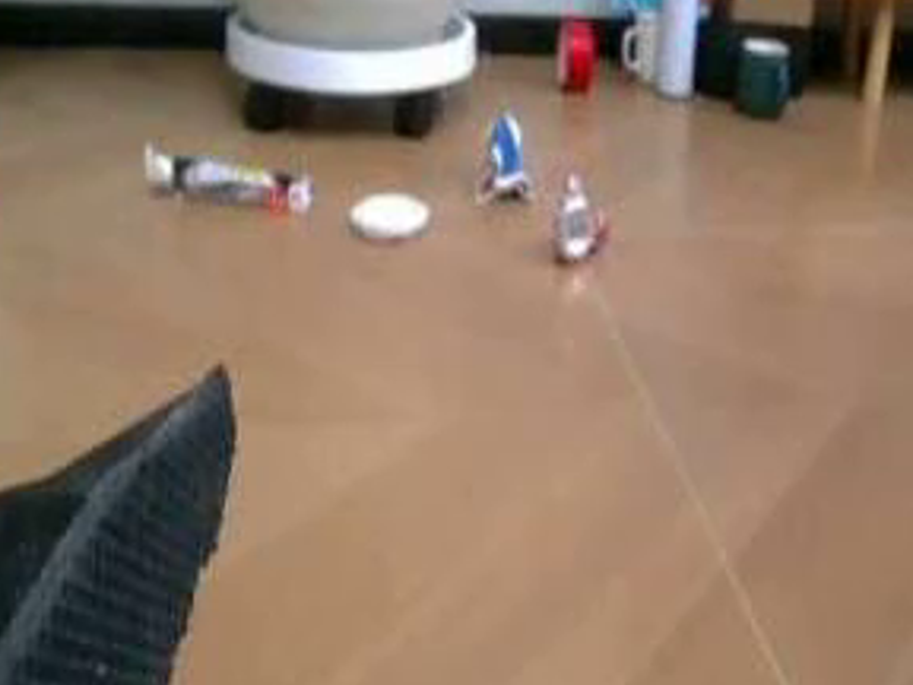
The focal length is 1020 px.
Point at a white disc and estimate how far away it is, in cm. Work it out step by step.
Position in the image: (391, 217)
Endpoints: (350, 217), (429, 217)
Span in pixels = 429 − 350 = 79 px
Physical span ≈ 9.3 cm
Depth = focal length × physical span ÷ span in pixels = 1020 × 9.3 ÷ 79 = 120.1 cm
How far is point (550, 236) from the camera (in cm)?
124.5
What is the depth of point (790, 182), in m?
1.470
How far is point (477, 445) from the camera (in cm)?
85.8
